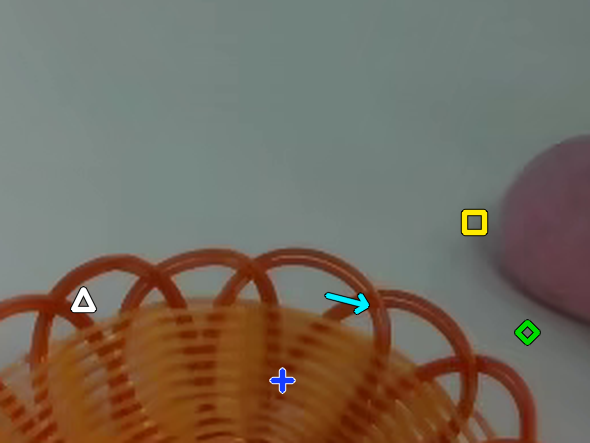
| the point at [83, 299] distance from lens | 0.38 m. |
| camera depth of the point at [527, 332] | 0.41 m. |
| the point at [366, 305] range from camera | 0.34 m. |
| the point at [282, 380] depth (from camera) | 0.34 m. |
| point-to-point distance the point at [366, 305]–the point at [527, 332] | 0.09 m. |
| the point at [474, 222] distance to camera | 0.46 m. |
